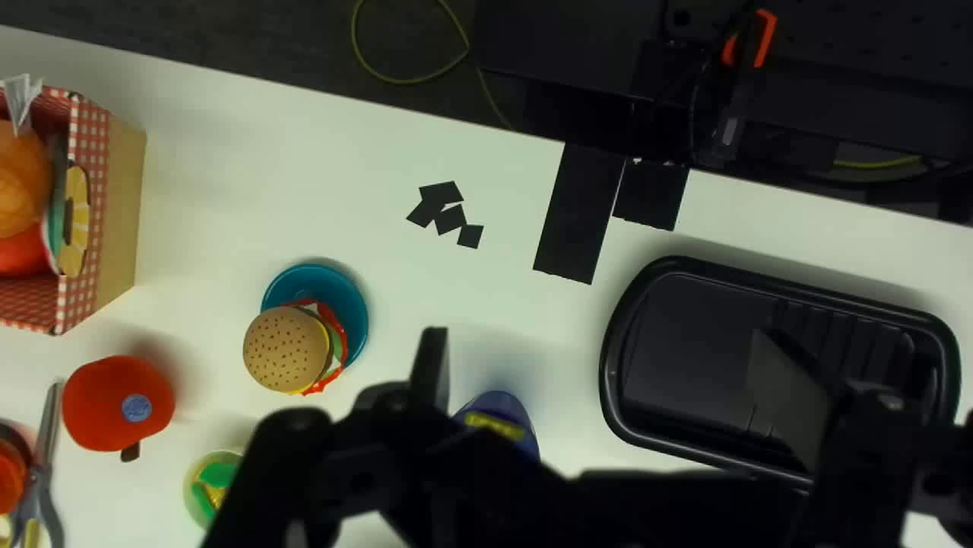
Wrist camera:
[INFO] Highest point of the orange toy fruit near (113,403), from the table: 2.8 in
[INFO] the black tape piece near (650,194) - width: 1.9 in
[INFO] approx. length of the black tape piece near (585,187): 4.2 in
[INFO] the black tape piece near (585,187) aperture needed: 2.0 in
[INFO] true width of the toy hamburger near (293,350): 3.2 in
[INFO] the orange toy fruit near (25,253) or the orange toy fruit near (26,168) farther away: The orange toy fruit near (25,253)
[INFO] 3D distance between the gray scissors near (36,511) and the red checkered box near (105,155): 14.4 in
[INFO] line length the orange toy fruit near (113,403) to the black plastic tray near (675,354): 18.3 in
